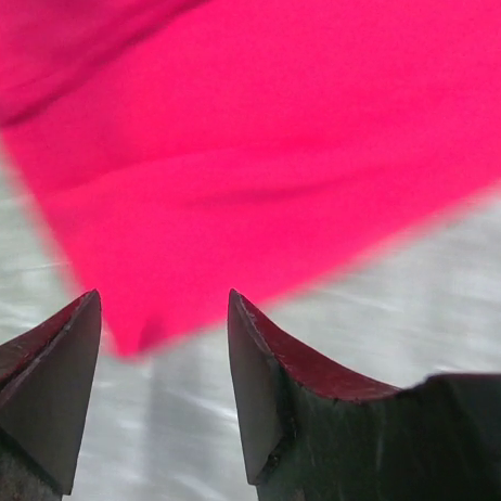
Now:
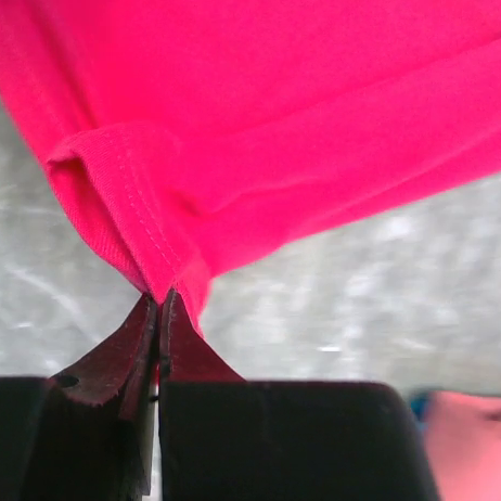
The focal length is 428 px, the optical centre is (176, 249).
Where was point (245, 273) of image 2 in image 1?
[337, 295]
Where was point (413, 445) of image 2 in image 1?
on the gripper
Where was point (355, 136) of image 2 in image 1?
[434, 110]
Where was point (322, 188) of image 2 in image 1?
[408, 178]
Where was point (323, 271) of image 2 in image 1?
[435, 278]
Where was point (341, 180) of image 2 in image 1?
[430, 164]
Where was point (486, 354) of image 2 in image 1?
out of view
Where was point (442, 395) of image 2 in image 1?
out of view
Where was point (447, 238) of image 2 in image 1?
out of view
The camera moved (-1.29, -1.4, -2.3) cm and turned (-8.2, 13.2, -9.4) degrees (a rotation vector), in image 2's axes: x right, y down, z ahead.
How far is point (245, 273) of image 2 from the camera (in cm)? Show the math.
Match in image 1: (337, 295)
Lens distortion: small
Without the rotation = (337, 295) rotated by (8.2, -13.2, 9.4) degrees = (227, 249)
Disparity in y = 249 - 273 = -24 px
Pixels from centre = 249 - 249 = 0 px
Depth = (focal length * move down - pixels from centre * move ahead) / disparity = (428 * (-1.4) - 0 * (-2.3)) / (-24) = (-599.2 - 0) / (-24) = -599.2 / (-24) = 25.0 cm
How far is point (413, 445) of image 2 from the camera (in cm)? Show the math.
Match in image 1: it moves with the camera, so can't triangulate
Depth ≈ 3.1 cm
